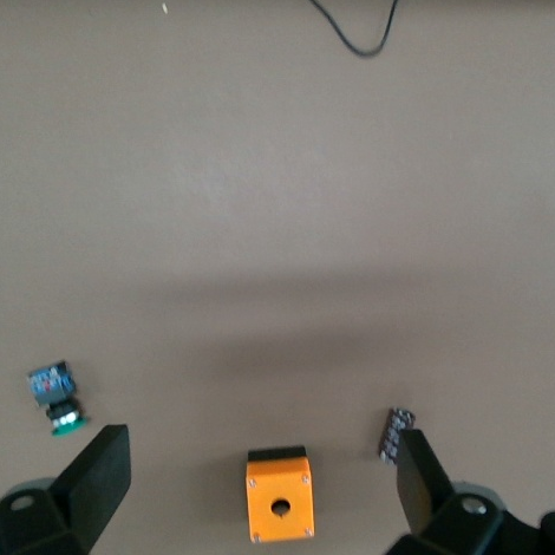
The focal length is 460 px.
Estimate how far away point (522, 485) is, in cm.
59.7
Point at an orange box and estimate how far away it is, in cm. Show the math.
Pixel: (278, 475)
Opposite edges: (247, 497), (311, 492)
Span in the image = sqrt((311 - 247)**2 + (497 - 492)**2) = 64 px
Actual span ~ 7.2 cm
Distance = focal length * actual span / span in the image = 460 * 7.2 / 64 = 51.8 cm
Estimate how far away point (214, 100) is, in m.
0.511
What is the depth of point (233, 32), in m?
0.504
